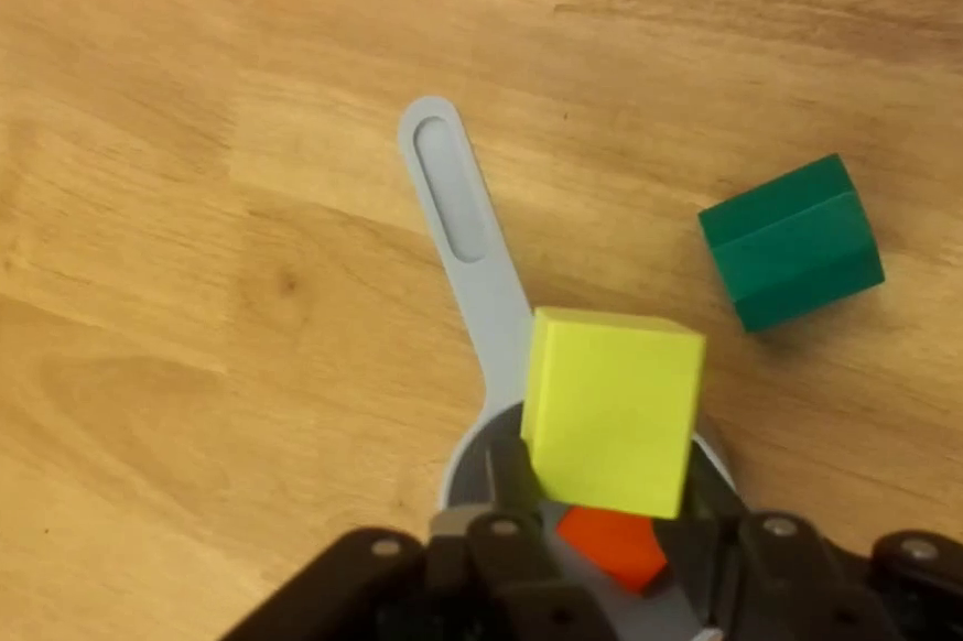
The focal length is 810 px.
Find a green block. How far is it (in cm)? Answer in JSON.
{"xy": [791, 242], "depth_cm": 21.0}
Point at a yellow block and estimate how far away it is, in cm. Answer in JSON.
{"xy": [615, 364], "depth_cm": 14.7}
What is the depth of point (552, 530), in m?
0.264
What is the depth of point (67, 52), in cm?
32.3
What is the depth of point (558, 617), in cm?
9.7
